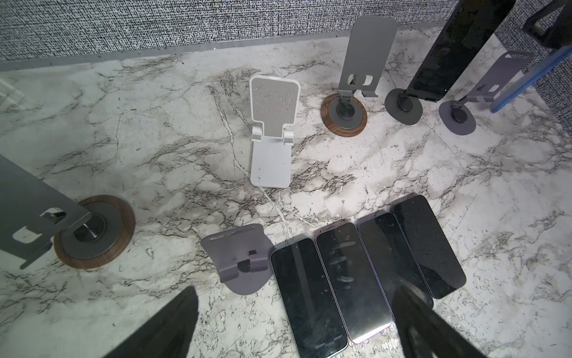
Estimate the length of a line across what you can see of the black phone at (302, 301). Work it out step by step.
Actual size: about 7.0 cm
Opposite edges: (284, 307), (332, 293)
Size in pixels = sqrt((332 - 284)^2 + (307 - 293)^2) = 50 px
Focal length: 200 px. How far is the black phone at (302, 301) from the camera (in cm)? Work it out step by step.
Distance from the camera = focal length * actual size / size in pixels = 200 * 7.0 / 50 = 28.0 cm
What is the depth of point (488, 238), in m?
0.359
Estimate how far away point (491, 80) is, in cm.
36.6
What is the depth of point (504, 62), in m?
0.338
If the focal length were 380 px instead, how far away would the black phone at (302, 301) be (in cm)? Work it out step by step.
Distance from the camera = focal length * actual size / size in pixels = 380 * 7.0 / 50 = 53.2 cm
